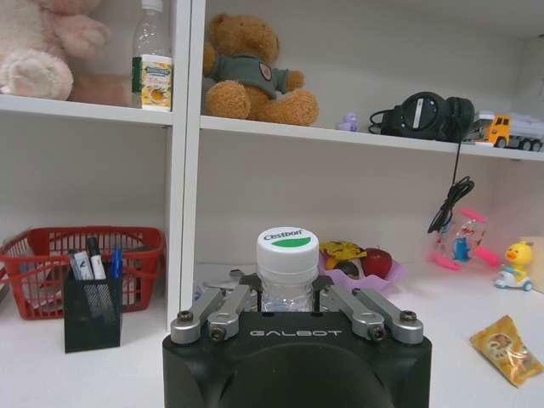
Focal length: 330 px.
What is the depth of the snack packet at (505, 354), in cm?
51.1
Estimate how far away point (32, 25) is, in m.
0.49
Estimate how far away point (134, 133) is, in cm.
67.6
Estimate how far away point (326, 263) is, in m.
0.80
